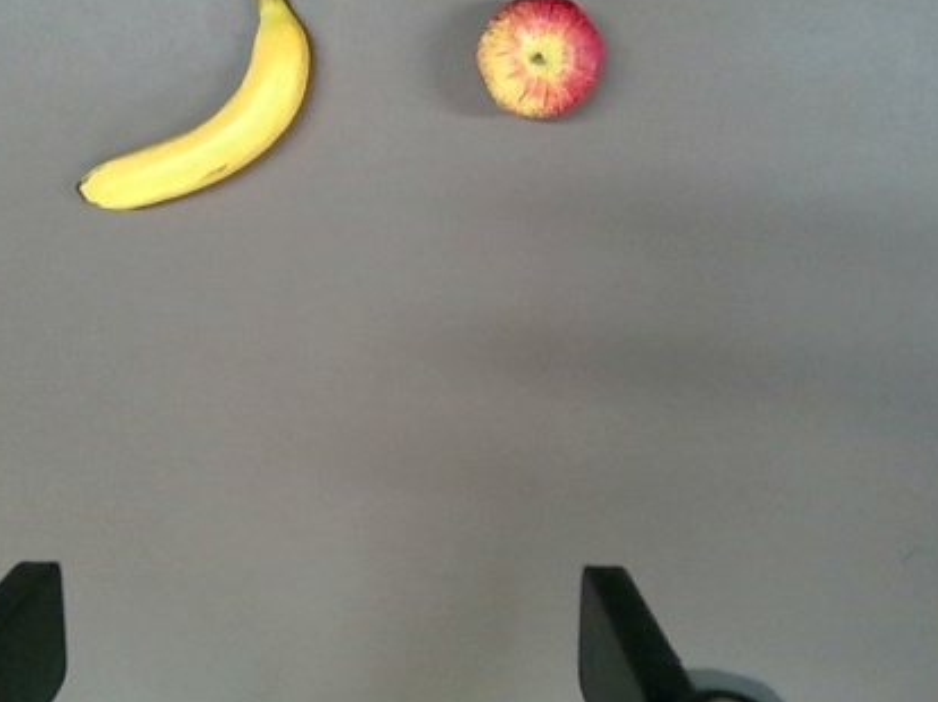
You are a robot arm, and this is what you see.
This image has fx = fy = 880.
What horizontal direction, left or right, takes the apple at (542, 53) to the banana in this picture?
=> left
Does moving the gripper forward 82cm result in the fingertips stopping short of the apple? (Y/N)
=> N.
